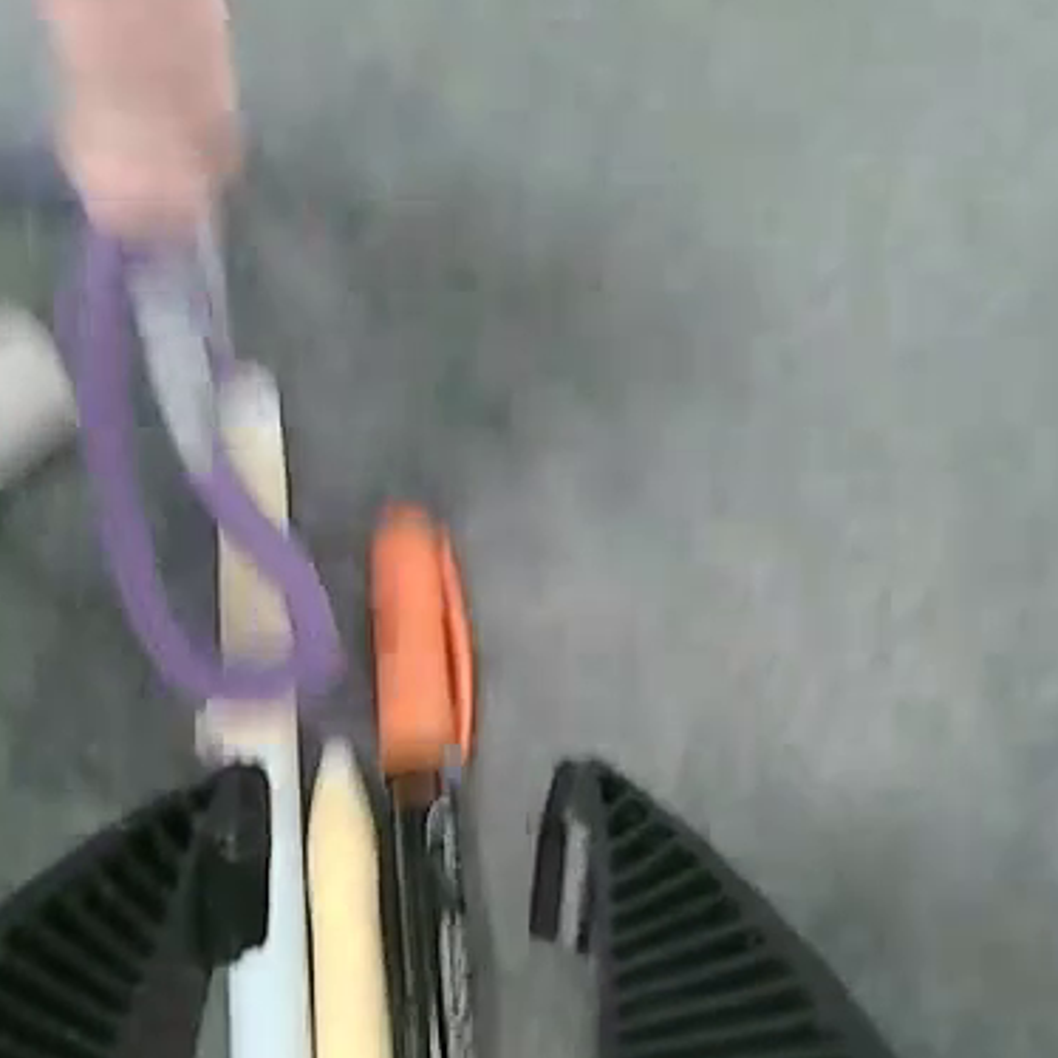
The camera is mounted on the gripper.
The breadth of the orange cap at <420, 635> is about 1.7 cm.
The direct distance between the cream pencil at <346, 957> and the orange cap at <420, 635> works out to 5.3 cm.
